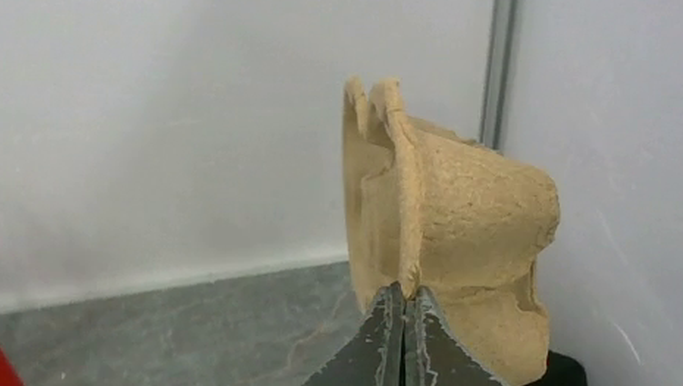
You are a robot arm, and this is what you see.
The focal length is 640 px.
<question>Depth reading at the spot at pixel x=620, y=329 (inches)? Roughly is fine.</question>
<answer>about 23 in</answer>
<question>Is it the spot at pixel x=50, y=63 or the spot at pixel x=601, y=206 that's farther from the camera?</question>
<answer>the spot at pixel x=50, y=63</answer>
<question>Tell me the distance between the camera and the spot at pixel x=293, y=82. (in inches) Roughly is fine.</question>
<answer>about 31 in</answer>
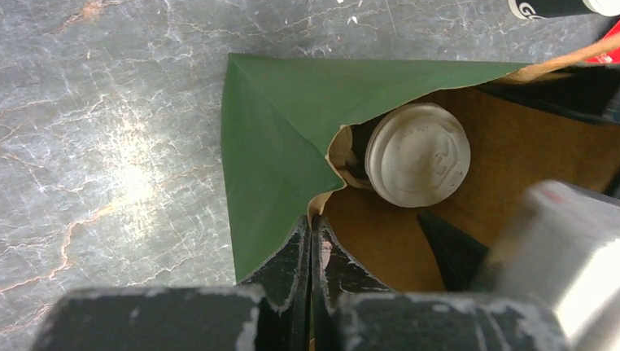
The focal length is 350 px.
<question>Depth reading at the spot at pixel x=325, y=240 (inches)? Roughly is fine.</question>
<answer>about 4 in</answer>
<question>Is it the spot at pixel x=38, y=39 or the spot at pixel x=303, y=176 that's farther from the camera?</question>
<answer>the spot at pixel x=38, y=39</answer>
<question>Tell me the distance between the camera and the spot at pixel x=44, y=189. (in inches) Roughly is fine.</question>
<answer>about 13 in</answer>
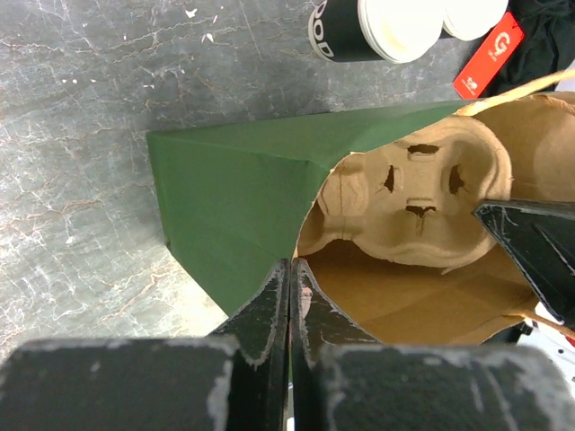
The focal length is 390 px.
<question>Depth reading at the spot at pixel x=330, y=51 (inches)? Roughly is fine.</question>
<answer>about 16 in</answer>
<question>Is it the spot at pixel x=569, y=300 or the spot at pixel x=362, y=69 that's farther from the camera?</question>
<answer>the spot at pixel x=362, y=69</answer>
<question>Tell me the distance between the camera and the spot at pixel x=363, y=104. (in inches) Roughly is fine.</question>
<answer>about 18 in</answer>
